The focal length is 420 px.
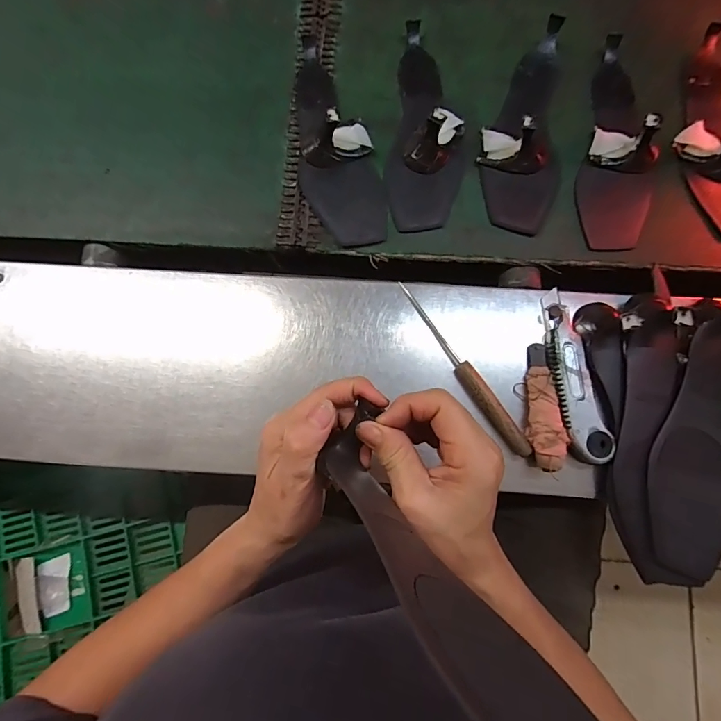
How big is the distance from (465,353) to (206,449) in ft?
0.87

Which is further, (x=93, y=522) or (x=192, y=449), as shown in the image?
(x=93, y=522)

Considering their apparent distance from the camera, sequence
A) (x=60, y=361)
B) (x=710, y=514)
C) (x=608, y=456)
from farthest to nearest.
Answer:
(x=60, y=361) → (x=608, y=456) → (x=710, y=514)

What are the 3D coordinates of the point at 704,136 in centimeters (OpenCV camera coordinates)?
(37.4, -24.3, 45.2)

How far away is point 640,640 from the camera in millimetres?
1139

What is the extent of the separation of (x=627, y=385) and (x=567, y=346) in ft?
0.20

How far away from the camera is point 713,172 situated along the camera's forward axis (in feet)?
1.48

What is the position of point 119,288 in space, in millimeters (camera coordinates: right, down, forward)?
(-242, -72, 419)

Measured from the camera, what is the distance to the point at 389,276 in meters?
0.45

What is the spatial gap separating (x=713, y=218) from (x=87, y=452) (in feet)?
2.24

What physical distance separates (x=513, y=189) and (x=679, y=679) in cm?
139.9

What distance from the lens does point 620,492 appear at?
37.0cm

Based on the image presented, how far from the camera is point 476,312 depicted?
0.41 m

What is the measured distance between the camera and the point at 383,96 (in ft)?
1.57

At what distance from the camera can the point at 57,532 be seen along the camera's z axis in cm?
60.6

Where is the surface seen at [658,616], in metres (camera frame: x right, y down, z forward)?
(0.816, 0.700, 1.138)

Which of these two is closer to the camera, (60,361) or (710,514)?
(710,514)

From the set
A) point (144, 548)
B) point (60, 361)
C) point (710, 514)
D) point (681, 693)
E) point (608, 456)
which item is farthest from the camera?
point (681, 693)

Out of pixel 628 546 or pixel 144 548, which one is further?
pixel 144 548

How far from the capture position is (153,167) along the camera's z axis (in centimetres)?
47.3

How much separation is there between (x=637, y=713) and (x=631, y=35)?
5.052 feet

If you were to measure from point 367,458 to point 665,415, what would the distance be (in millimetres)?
286

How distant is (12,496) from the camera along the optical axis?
61.1 centimetres
